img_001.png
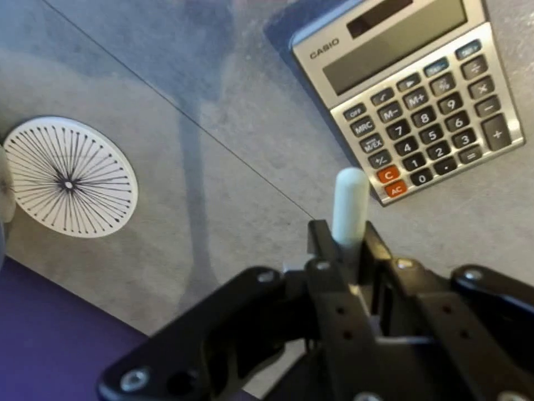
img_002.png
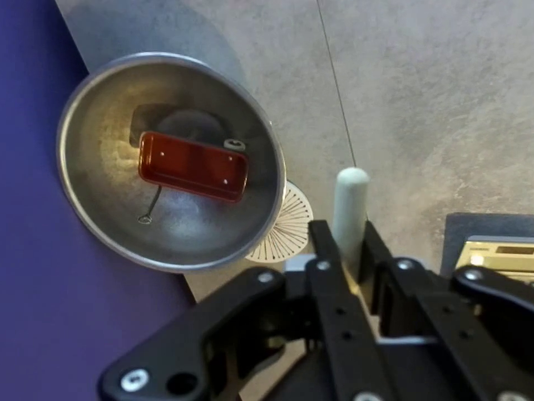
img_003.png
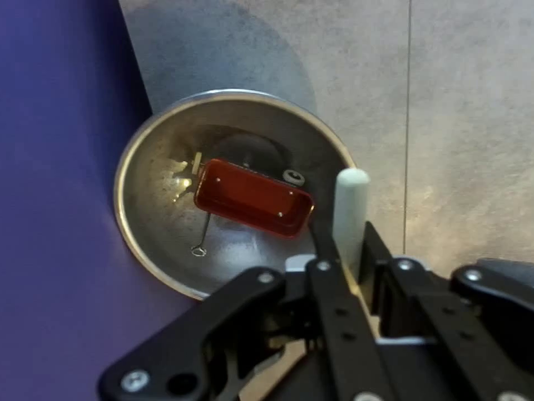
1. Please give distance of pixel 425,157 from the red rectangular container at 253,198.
around 6.5 inches
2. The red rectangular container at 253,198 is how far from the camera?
around 14.3 inches
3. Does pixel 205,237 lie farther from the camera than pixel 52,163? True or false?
true
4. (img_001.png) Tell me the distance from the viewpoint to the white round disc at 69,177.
around 12.5 inches
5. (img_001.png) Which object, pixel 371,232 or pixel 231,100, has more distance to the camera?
pixel 231,100
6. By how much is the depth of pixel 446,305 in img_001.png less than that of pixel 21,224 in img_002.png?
8.5 inches
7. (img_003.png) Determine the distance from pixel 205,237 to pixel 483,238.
around 11.2 inches
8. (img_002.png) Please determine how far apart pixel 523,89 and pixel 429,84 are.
around 3.1 inches
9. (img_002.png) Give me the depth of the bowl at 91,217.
around 14.5 inches
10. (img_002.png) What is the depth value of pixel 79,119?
around 13.5 inches
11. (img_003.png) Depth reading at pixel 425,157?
around 14.9 inches
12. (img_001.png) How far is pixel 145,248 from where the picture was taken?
around 14.1 inches
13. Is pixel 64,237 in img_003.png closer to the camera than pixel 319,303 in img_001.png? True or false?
false
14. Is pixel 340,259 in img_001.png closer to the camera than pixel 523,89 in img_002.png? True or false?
true
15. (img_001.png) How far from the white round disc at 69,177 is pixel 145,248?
around 3.4 inches
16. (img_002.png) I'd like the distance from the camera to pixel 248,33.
around 14.2 inches
